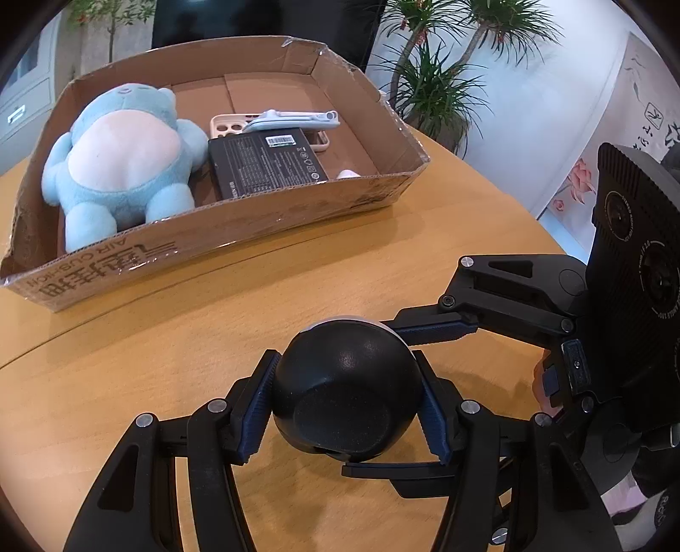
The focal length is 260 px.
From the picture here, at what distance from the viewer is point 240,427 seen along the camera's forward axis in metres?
0.070

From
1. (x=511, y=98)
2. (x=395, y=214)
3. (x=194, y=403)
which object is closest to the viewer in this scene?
(x=194, y=403)

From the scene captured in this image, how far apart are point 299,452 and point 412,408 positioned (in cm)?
9.8

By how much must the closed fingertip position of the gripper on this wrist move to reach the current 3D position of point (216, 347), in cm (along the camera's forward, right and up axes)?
(3.8, -8.7, -0.8)

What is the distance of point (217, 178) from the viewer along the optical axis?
193mm

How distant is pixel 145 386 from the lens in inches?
5.31

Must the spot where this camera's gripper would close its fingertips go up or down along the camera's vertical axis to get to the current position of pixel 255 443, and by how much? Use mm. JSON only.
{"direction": "down", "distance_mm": 20}

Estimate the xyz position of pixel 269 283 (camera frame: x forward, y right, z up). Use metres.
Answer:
(0.211, -0.059, 0.003)

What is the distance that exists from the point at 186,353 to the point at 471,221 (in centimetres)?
40.7

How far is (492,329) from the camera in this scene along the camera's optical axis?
0.110 meters

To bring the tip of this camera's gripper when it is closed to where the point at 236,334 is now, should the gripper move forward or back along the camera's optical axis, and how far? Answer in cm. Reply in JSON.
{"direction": "forward", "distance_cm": 4.8}

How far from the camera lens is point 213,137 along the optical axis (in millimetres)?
239

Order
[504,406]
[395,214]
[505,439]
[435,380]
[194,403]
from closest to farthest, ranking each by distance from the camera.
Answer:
[505,439] → [435,380] → [194,403] → [504,406] → [395,214]

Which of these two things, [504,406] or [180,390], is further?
[504,406]

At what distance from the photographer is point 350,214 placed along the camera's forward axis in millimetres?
289

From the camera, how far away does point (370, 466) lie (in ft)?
0.276

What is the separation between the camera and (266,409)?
92 mm

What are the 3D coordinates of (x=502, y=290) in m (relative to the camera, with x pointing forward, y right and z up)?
(0.117, 0.084, -0.002)

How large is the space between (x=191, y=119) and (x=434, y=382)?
0.382 meters

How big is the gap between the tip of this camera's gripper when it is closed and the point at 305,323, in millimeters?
73

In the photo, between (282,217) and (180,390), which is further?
(282,217)

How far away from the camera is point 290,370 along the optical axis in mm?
84

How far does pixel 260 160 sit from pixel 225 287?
11.8cm

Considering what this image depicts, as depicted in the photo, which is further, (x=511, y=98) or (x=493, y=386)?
(x=511, y=98)

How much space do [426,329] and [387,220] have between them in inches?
8.56

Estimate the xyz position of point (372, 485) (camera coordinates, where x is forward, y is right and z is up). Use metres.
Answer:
(0.136, 0.021, -0.130)

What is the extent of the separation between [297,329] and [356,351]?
119 millimetres
